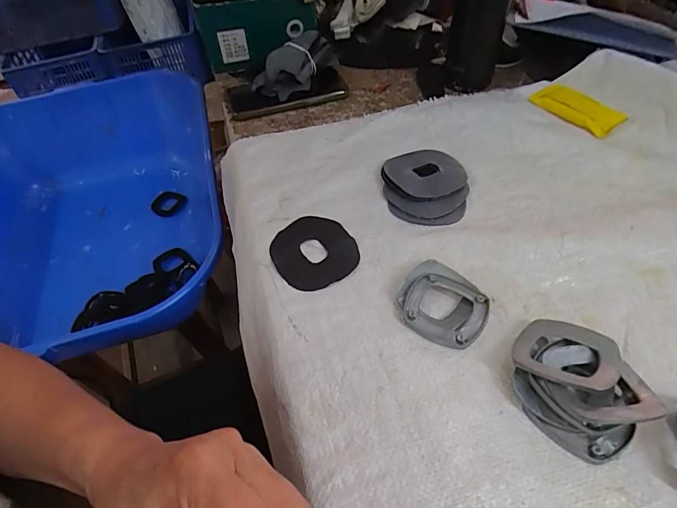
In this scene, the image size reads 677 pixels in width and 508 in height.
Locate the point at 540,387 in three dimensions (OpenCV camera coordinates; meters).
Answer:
(0.136, 0.091, 0.280)

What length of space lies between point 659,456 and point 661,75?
42.2cm

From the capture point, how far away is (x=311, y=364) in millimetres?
307

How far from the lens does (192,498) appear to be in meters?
0.168

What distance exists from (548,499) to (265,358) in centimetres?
21.6

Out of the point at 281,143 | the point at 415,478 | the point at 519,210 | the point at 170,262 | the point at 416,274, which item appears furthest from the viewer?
the point at 170,262

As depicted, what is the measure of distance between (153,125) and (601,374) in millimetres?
879

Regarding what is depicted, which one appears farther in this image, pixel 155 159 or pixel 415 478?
pixel 155 159

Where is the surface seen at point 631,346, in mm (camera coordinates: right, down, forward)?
(219, 70, 315)

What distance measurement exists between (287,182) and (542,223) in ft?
0.859

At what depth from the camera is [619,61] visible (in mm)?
508

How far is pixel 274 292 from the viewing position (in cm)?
34.9

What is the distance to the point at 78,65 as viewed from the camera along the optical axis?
1.590m

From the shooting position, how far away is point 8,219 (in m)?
0.739

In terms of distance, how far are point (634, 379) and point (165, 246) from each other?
69.9cm

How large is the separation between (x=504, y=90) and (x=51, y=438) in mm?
604

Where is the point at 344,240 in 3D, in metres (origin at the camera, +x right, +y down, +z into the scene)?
(0.005, -0.013, 0.382)

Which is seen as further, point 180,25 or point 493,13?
point 180,25

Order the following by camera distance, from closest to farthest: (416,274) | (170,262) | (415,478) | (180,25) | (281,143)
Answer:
(415,478), (416,274), (281,143), (170,262), (180,25)

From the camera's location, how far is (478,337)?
0.315 metres

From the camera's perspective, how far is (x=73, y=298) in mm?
733

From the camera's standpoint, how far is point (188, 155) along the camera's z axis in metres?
0.847

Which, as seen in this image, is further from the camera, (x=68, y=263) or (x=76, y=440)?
(x=68, y=263)
